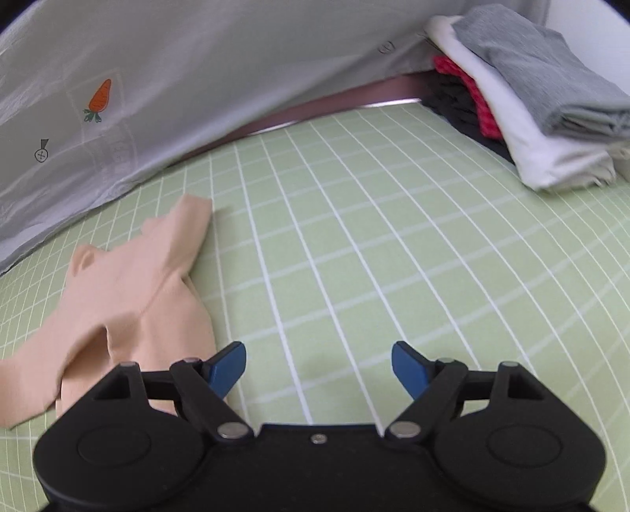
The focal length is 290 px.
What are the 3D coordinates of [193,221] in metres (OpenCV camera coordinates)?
(-0.117, -0.047, 0.247)

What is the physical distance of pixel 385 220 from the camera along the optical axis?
0.840 ft

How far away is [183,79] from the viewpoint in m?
0.288

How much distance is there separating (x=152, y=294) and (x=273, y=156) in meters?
0.238

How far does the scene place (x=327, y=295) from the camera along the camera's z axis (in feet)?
0.711

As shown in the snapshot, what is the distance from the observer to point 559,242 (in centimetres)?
21.9

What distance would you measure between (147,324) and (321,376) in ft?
0.394

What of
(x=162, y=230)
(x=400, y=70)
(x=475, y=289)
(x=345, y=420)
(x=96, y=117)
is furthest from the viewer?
(x=400, y=70)

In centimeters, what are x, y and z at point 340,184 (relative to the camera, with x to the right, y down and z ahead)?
(2.0, -9.1, 29.5)

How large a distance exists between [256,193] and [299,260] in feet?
0.360

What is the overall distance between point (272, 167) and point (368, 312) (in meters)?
0.220

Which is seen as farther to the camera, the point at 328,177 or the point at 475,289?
the point at 328,177

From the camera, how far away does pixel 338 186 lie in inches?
11.57

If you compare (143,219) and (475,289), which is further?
(143,219)

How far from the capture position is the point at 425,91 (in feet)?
1.358

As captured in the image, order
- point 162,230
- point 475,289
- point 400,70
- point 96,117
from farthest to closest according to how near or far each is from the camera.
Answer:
1. point 400,70
2. point 96,117
3. point 162,230
4. point 475,289

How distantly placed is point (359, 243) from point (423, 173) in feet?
0.414

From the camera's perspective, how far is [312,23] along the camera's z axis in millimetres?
280

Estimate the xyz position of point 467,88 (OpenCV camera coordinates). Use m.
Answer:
(0.214, -0.271, 0.328)

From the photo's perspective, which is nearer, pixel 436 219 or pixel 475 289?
pixel 475 289

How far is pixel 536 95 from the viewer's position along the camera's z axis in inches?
7.94

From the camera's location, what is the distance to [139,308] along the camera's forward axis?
177 millimetres

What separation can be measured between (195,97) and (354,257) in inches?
12.08
